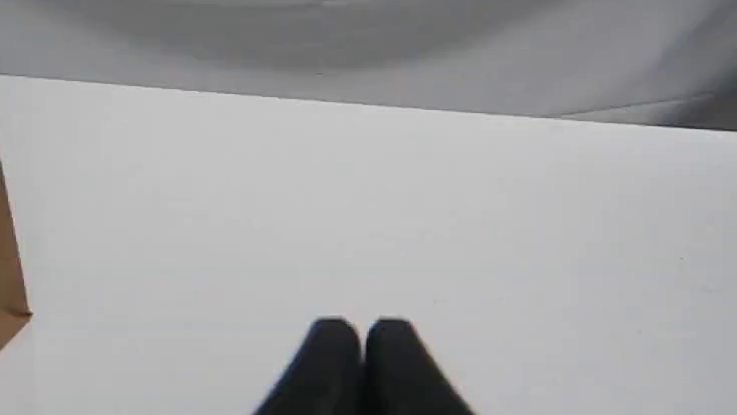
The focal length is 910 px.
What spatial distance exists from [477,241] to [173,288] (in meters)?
0.18

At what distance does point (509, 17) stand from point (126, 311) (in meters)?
0.87

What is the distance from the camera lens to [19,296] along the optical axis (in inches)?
17.20

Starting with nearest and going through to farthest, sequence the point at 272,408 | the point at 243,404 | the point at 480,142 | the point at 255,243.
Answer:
the point at 272,408, the point at 243,404, the point at 255,243, the point at 480,142

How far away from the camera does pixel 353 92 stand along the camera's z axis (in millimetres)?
1286

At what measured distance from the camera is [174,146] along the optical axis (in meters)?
0.62

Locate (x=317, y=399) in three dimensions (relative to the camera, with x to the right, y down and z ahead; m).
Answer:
(-0.005, 0.019, 0.092)

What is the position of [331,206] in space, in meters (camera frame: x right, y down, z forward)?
(-0.023, 0.000, 0.567)

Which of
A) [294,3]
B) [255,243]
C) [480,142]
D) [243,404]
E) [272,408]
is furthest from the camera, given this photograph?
[294,3]

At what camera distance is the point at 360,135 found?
660 mm

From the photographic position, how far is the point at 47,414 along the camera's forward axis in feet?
1.30

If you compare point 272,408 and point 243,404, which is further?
point 243,404

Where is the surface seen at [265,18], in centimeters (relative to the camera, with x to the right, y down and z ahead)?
(-13.8, -25.2, 120.5)

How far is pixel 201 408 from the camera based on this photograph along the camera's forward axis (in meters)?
0.41

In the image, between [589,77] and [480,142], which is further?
[589,77]

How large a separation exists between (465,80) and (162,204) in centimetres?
79.0

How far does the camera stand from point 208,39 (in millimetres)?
1224

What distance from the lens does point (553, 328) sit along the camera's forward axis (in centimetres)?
47.7

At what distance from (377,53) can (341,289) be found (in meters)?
0.80

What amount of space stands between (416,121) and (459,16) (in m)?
0.56

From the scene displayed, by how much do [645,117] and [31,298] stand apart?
104.3 cm

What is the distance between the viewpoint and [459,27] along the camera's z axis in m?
1.22

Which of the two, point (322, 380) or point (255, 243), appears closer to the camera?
point (322, 380)
